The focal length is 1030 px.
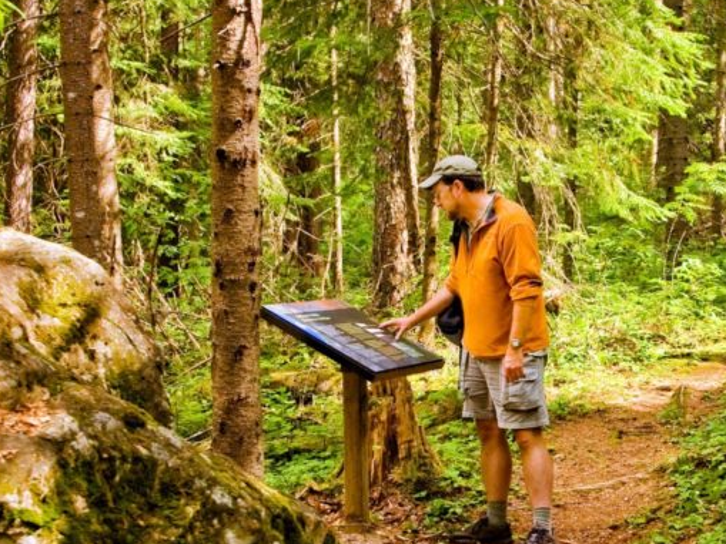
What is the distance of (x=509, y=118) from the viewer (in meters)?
12.2

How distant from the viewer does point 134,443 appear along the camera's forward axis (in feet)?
12.6

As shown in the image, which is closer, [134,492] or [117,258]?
[134,492]

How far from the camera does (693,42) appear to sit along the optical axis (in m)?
16.8

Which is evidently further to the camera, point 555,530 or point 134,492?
point 555,530

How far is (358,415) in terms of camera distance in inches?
278

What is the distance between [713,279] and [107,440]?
16.3m

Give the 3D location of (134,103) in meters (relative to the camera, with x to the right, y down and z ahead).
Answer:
(-3.04, -2.25, 13.67)

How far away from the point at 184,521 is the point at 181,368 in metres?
9.52

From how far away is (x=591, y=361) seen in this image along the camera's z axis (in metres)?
13.6

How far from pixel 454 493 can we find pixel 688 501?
1.96 m

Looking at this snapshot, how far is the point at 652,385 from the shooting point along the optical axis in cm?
1247

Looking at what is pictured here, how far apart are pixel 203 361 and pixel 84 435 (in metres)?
8.77

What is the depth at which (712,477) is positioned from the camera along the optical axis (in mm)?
7421

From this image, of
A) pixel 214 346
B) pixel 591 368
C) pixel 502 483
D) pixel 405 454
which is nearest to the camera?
pixel 214 346

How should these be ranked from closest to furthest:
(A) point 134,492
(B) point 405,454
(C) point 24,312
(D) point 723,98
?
(A) point 134,492, (C) point 24,312, (B) point 405,454, (D) point 723,98

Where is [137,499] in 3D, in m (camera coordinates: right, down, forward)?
(-0.82, 0.82, 3.69)

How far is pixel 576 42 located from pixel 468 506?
5.81 meters

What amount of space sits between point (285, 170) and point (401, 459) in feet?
41.1

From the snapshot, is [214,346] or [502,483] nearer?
[214,346]

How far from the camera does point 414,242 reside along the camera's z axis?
10267mm

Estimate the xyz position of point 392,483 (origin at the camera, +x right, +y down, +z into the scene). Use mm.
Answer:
(244, 1741, 8439)

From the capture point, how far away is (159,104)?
1416 cm
